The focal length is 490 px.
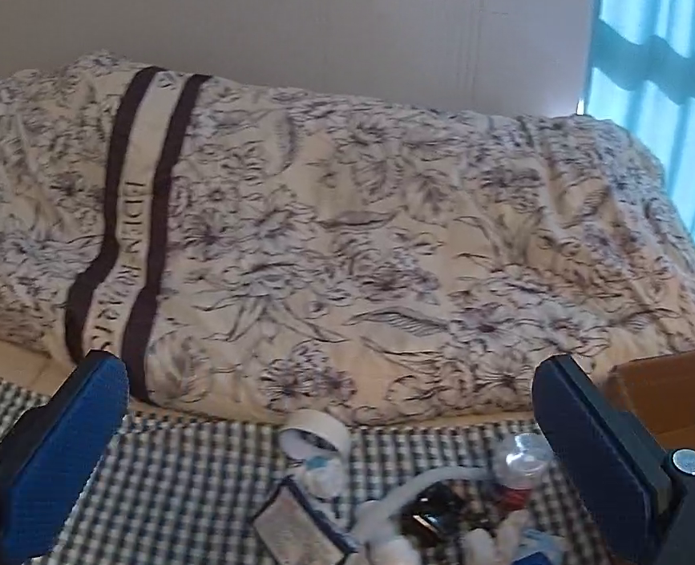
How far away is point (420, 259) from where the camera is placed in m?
0.735

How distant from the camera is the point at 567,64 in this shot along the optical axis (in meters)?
1.158

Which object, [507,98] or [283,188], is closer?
[283,188]

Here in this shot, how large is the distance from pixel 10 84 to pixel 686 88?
73.52 inches

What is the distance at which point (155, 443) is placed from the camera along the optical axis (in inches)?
21.73

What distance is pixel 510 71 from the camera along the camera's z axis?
117.2 cm

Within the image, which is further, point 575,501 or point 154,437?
point 154,437

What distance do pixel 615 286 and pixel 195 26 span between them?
1.105 meters

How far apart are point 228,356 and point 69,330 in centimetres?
21.2

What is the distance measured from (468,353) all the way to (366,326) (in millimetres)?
135

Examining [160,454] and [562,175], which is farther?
[562,175]

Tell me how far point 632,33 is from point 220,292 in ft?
4.494

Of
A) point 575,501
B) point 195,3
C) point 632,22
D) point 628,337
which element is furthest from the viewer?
point 632,22

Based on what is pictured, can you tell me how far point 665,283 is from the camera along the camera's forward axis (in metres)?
0.630

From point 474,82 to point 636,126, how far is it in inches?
24.13

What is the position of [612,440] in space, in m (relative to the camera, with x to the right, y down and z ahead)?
(0.050, 0.032, 0.082)

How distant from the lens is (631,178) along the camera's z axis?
0.802 meters

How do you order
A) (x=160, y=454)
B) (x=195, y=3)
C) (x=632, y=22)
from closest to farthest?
(x=160, y=454), (x=195, y=3), (x=632, y=22)

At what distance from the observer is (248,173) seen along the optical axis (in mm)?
791

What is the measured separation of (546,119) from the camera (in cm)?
91.0

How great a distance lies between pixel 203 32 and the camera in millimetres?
1095

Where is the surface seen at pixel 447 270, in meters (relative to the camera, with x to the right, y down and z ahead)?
(0.148, -0.016, 0.723)

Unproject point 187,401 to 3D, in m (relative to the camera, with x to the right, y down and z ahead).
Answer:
(-0.194, 0.151, 0.575)
